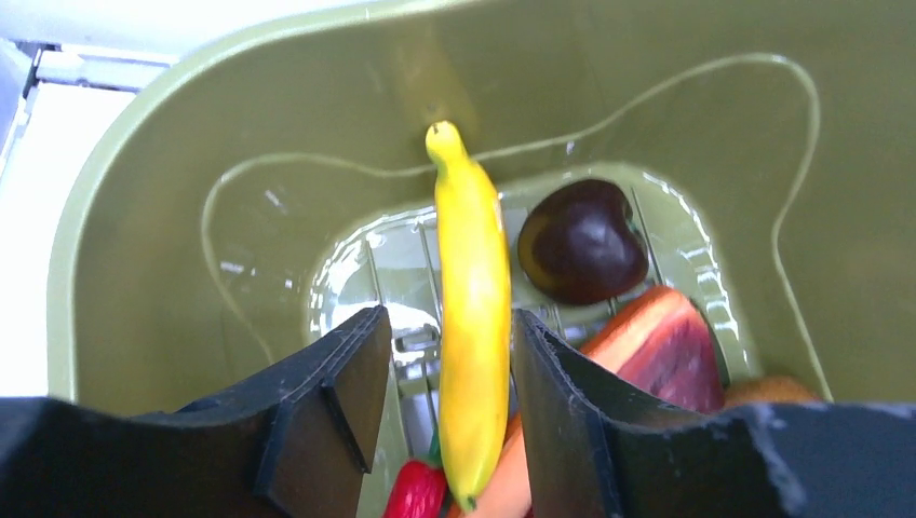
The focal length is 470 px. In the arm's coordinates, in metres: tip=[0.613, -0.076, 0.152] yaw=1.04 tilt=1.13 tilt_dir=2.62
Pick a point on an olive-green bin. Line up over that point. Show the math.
Olive-green bin: pixel (250, 218)
Where the gripper would land: (456, 337)
Gap right in the picture ≈ -0.085 m
Gap up in the picture ≈ 0.044 m
Picture right, in the arm's axes = (cos(yaw), sin(yaw)) = (cos(1.04), sin(1.04)) = (0.506, 0.862)
Picture up, in the arm's axes = (-sin(yaw), cos(yaw)) = (-0.862, 0.506)
Move = gap right × picture right + gap up × picture up = -0.085 × (0.506, 0.862) + 0.044 × (-0.862, 0.506) = (-0.081, -0.051) m
New position = tip + move = (0.613, -0.076) + (-0.081, -0.051) = (0.532, -0.127) m
Length of the move = √((-0.081)² + (-0.051)²) = 0.096 m
Lined up to begin with (within 0.02 m)? 0.096 ≥ 0.02, so no
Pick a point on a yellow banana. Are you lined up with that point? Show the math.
Yellow banana: pixel (469, 215)
Where the gripper would land: (456, 337)
Gap right in the picture ≈ 0.006 m
Gap up in the picture ≈ 0.057 m
Picture right, in the arm's axes = (cos(yaw), sin(yaw)) = (cos(1.04), sin(1.04)) = (0.506, 0.862)
Picture up, in the arm's axes = (-sin(yaw), cos(yaw)) = (-0.862, 0.506)
Move = gap right × picture right + gap up × picture up = 0.006 × (0.506, 0.862) + 0.057 × (-0.862, 0.506) = (-0.046, 0.034) m
New position = tip + move = (0.613, -0.076) + (-0.046, 0.034) = (0.567, -0.042) m
Length of the move = √((-0.046)² + 0.034²) = 0.057 m
Lined up (within 0.02 m)? 0.057 ≥ 0.02, so no
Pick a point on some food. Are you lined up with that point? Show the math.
Food: pixel (583, 259)
Where the gripper would land: (456, 337)
Gap right in the picture ≈ 0.059 m
Gap up in the picture ≈ 0.034 m
Picture right, in the arm's axes = (cos(yaw), sin(yaw)) = (cos(1.04), sin(1.04)) = (0.506, 0.862)
Picture up, in the arm's axes = (-sin(yaw), cos(yaw)) = (-0.862, 0.506)
Move = gap right × picture right + gap up × picture up = 0.059 × (0.506, 0.862) + 0.034 × (-0.862, 0.506) = (0.001, 0.068) m
New position = tip + move = (0.613, -0.076) + (0.001, 0.068) = (0.614, -0.008) m
Length of the move = √(0.001² + 0.068²) = 0.068 m
Lined up (within 0.02 m)? 0.068 ≥ 0.02, so no
